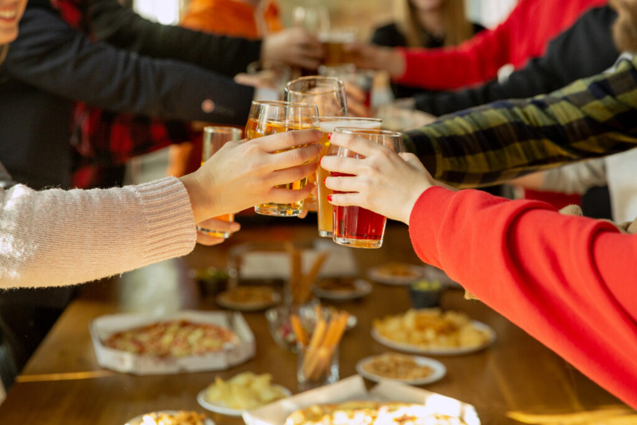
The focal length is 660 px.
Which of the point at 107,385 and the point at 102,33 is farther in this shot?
the point at 102,33

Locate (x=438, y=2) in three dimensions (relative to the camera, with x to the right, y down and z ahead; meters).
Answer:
(0.59, -1.03, 3.24)

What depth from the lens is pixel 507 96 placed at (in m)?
2.00

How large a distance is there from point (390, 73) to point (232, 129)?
1500mm

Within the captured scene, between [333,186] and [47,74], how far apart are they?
1.14m

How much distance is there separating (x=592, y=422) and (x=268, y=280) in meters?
1.24

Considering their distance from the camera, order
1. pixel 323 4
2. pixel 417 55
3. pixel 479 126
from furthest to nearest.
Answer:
pixel 323 4 → pixel 417 55 → pixel 479 126

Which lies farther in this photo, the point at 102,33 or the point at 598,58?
the point at 102,33

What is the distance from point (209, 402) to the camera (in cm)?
126

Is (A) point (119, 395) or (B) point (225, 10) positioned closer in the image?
(A) point (119, 395)

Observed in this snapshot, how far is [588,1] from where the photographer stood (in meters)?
2.13

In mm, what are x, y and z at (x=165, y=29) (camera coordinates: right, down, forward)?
(-548, -653, 2361)

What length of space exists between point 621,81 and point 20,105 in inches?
50.6

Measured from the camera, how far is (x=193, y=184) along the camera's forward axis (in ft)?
2.95

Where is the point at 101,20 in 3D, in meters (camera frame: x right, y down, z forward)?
(-0.74, -0.65, 2.25)

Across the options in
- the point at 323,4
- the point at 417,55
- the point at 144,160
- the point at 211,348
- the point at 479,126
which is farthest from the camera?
the point at 323,4

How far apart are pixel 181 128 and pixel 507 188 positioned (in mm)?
1086

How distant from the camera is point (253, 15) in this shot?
2973 mm

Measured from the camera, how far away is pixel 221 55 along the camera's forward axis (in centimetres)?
230

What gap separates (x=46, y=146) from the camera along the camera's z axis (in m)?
1.56

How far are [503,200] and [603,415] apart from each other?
0.67 meters

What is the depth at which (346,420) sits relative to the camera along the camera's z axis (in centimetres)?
111

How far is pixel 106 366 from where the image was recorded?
144 cm
